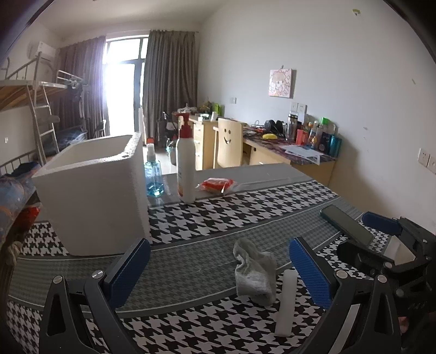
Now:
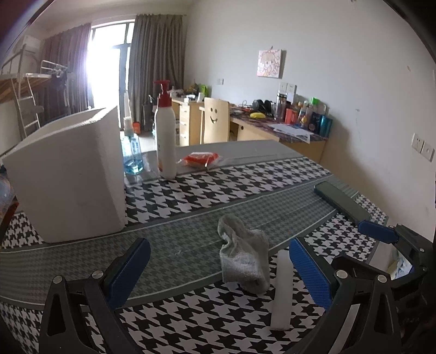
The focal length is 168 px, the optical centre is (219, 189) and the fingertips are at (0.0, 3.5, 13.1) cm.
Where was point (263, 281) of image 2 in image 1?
[270, 295]
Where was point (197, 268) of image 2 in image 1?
[215, 284]
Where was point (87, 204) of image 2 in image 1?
[118, 227]
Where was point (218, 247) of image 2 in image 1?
[233, 266]
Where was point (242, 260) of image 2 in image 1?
[254, 278]
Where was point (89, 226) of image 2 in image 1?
[117, 244]
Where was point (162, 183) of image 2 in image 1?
[182, 207]
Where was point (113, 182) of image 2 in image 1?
[142, 208]
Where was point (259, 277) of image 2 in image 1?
[266, 292]
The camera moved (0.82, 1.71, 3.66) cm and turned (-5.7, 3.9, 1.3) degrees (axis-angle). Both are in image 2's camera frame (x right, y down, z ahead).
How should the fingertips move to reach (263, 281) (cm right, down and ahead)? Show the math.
Match in image 1: (270, 295)
Lens distortion: too large to triangulate
Depth by eye ≈ 14.6 cm
Right of the camera ≈ 4.4 cm
Down from the camera ≈ 9.2 cm
From the fingertips = (right, down, depth) − fingertips = (4.4, 9.2, 14.6) − (0.0, 3.5, 13.1) = (4.4, 5.7, 1.5) cm
Between the fingers? no
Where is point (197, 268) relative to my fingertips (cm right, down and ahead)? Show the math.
Match in image 1: (215, 284)
Lens distortion: too large to triangulate
Depth by eye ≈ 18.3 cm
Right of the camera ≈ -2.5 cm
Down from the camera ≈ 9.4 cm
From the fingertips = (right, down, depth) − fingertips = (-2.5, 9.4, 18.3) − (0.0, 3.5, 13.1) = (-2.5, 5.9, 5.2) cm
Between the fingers? no
